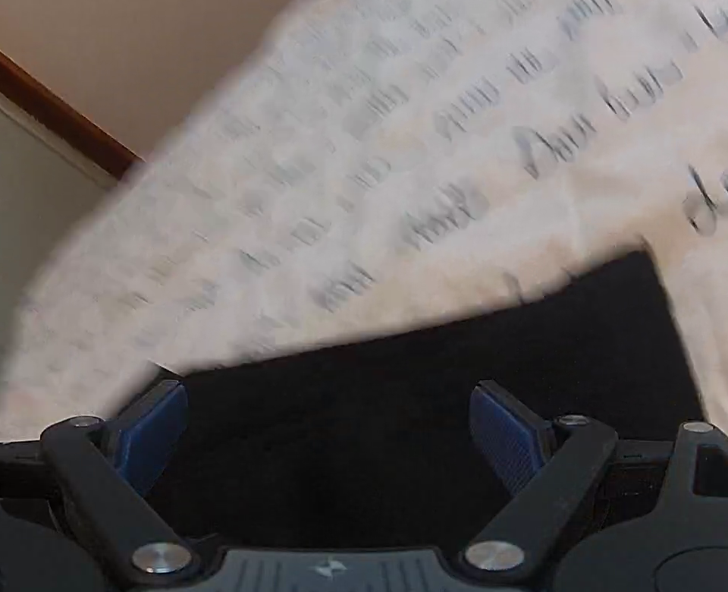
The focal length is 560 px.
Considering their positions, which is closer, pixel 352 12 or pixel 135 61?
pixel 352 12

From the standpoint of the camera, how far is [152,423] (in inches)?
4.20

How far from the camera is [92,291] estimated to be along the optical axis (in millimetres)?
580

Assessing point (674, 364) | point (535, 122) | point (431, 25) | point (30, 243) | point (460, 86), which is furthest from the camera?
point (30, 243)

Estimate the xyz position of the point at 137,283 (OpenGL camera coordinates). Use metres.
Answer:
(-0.207, 0.010, -0.491)

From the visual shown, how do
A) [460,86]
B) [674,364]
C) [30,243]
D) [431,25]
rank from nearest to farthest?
[674,364] → [460,86] → [431,25] → [30,243]

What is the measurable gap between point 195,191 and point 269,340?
26.3 cm

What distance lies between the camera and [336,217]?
0.32 m

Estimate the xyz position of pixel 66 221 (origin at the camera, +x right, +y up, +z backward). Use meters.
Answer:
(-0.814, 0.197, -1.395)

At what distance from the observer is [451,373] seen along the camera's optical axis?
206 mm

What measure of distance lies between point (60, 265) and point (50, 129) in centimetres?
93.6

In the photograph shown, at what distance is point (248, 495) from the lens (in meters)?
0.24

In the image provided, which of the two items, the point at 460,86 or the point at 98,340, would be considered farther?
the point at 98,340

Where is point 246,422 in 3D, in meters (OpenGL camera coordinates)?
(-0.057, -0.062, -0.269)

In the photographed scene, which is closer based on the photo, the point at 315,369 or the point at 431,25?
the point at 315,369

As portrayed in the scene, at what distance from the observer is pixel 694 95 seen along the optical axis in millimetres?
185

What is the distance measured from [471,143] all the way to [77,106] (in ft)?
5.14

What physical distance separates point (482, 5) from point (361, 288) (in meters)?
0.21

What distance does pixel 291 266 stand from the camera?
0.33 meters

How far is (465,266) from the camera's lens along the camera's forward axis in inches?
9.07

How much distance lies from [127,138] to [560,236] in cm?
163.0

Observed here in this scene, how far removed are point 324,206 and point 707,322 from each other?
234 mm

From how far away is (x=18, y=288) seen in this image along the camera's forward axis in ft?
3.83
